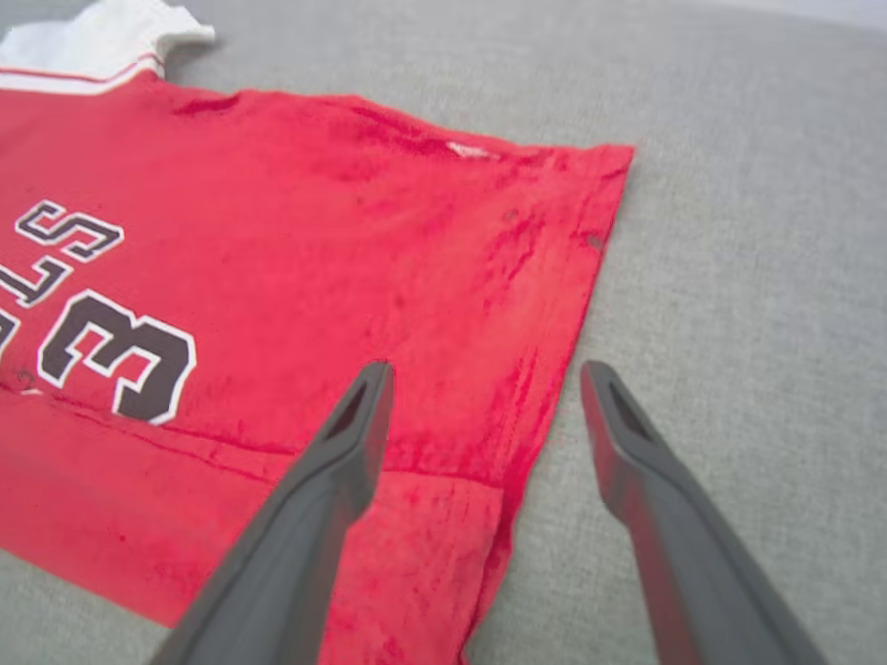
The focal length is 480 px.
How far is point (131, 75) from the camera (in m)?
0.289
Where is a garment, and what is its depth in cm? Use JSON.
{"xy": [214, 244], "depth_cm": 22.8}
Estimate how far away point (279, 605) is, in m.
0.062
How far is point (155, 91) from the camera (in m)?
0.285
